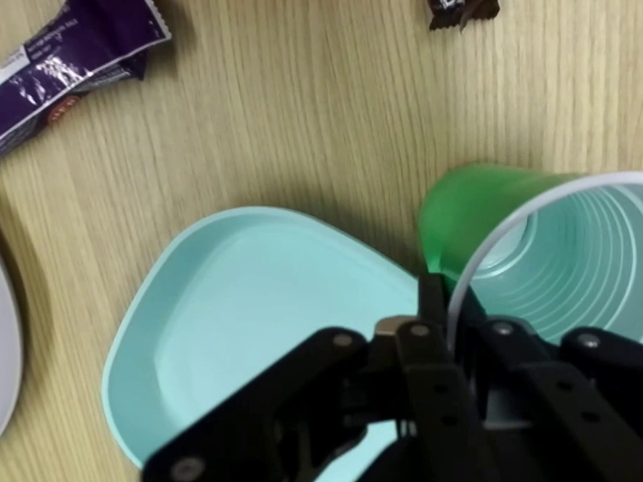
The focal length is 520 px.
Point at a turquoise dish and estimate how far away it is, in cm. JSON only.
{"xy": [261, 277], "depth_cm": 28.3}
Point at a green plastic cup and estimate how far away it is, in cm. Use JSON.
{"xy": [614, 252], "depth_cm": 19.2}
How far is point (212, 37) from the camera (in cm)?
25.1
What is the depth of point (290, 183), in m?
0.268
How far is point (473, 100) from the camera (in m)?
0.245
